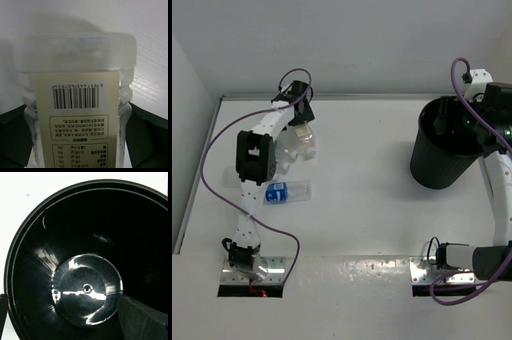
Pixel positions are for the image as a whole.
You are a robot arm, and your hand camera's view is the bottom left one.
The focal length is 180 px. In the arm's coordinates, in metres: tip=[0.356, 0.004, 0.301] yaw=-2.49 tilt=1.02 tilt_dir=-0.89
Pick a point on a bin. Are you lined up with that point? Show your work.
Bin: pixel (108, 228)
Where the gripper would land, going straight down: (68, 301)
Error right in the image ≈ 0.073 m
Error up in the image ≈ 0.122 m
Image right, in the arm's axes = (cos(yaw), sin(yaw)) = (cos(-2.49), sin(-2.49)) = (-0.795, -0.606)
Image up, in the arm's axes = (-sin(yaw), cos(yaw)) = (0.606, -0.795)
Move = error right * image right + error up * image up = 0.073 * (-0.795, -0.606) + 0.122 * (0.606, -0.795) = (0.016, -0.141) m
New position = tip + move = (0.356, 0.004) + (0.016, -0.141) = (0.372, -0.137) m
Distance to move = sqrt(0.016^2 + (-0.141)^2) = 0.142 m
Lined up (within 0.02 m)? 0.142 >= 0.02, so no
